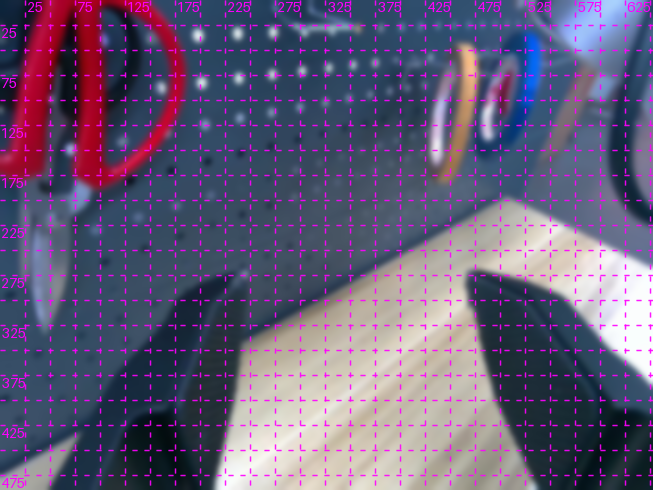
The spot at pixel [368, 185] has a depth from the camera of 38.5 centimetres.
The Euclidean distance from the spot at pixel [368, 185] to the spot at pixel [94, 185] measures 24.9 centimetres.
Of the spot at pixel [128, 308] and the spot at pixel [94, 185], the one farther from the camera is the spot at pixel [128, 308].
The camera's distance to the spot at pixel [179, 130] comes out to 22.5 centimetres.
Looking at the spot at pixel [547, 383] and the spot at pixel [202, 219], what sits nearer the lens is the spot at pixel [547, 383].
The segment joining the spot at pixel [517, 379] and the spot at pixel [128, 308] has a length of 25.5 centimetres.
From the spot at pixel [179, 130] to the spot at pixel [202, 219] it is 6.6 centimetres.
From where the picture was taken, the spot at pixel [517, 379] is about 8.0 centimetres away.
